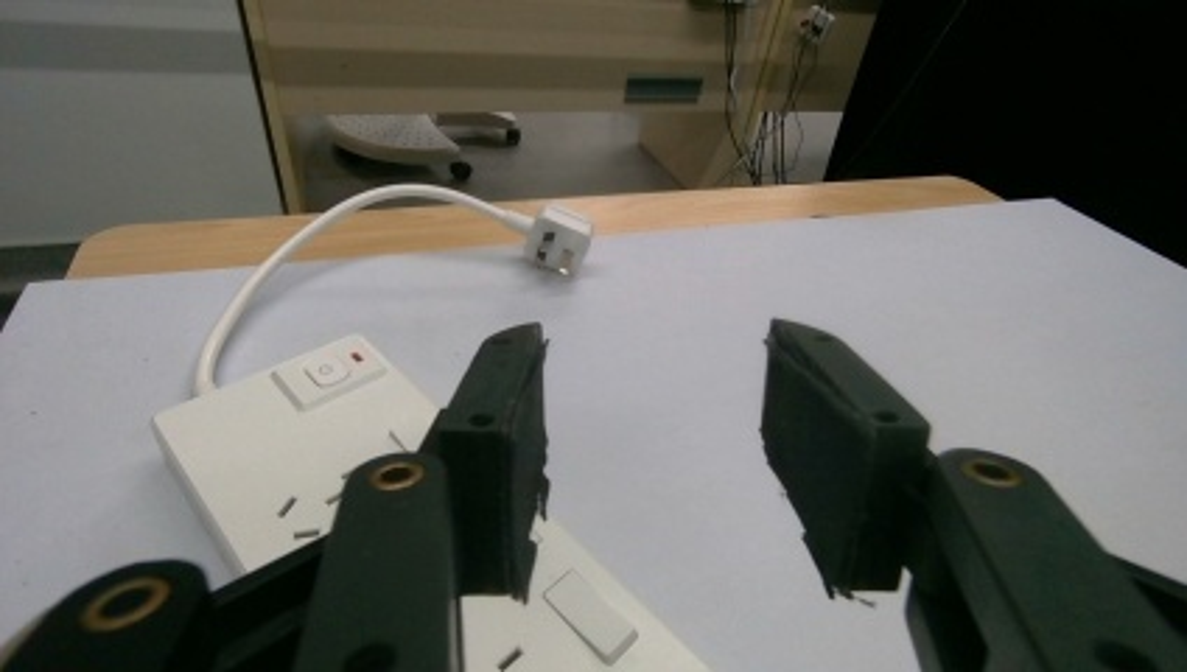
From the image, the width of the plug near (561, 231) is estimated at 0.04 metres.
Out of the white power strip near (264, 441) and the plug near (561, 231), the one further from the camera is the plug.
